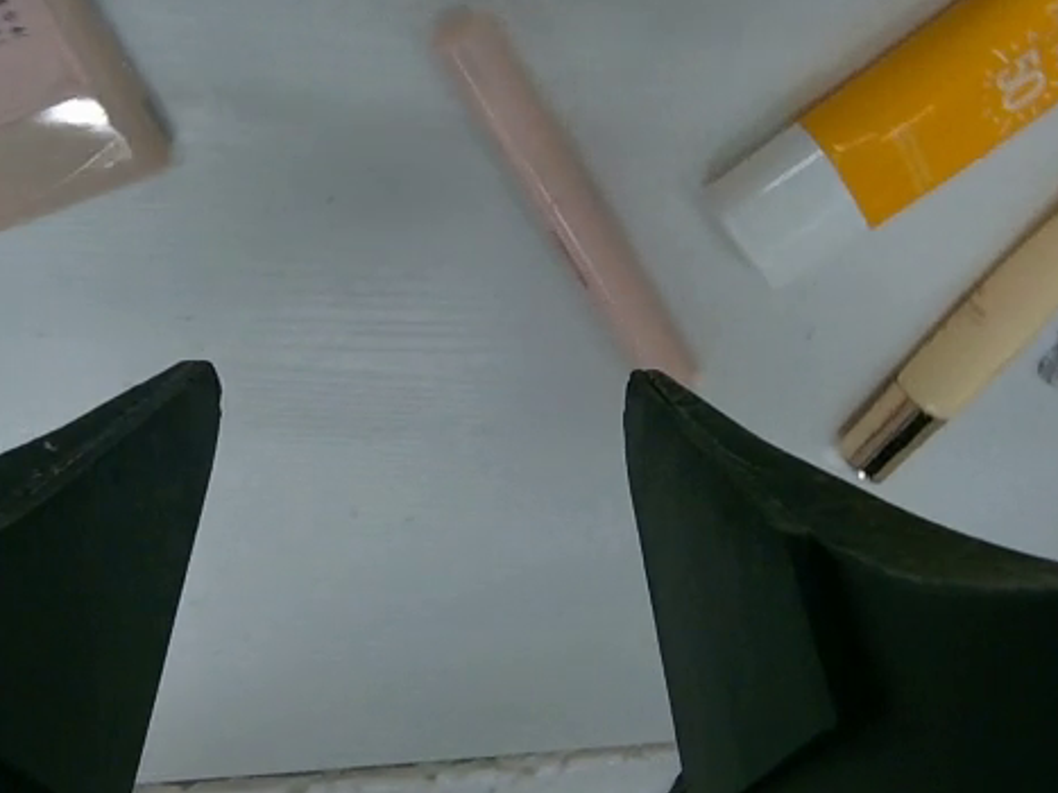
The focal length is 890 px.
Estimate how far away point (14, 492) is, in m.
0.09
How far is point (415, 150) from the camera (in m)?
0.19
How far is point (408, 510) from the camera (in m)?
0.26
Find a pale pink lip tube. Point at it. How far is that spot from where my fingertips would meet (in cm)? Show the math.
Where the fingertips would meet: pixel (415, 382), depth ≈ 14.9 cm
Pale pink lip tube: pixel (474, 50), depth ≈ 17.5 cm
Ahead = object depth − fingertip depth = 17.5 − 14.9 = 2.6 cm
Right of the fingertips ≈ 1.1 cm
Down from the fingertips ≈ -6.2 cm
Total distance = √(ahead² + right² + down²) = √(2.6² + 1.1² + (-6.2)²) = 6.8 cm
